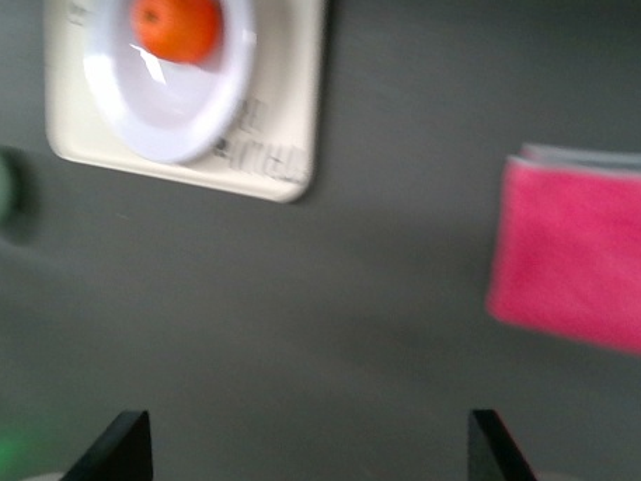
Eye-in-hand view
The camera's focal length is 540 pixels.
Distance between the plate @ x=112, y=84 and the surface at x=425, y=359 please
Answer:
17.2in.
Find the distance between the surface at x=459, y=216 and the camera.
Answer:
15.7in.
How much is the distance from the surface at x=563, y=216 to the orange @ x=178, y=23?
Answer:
13.8in.
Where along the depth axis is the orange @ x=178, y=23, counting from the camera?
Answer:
18.4in.
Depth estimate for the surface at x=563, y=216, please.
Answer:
13.5in.
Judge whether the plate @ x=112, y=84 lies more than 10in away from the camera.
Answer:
Yes.
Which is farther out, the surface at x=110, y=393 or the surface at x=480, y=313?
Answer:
The surface at x=110, y=393.
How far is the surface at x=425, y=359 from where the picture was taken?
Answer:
17.0in.
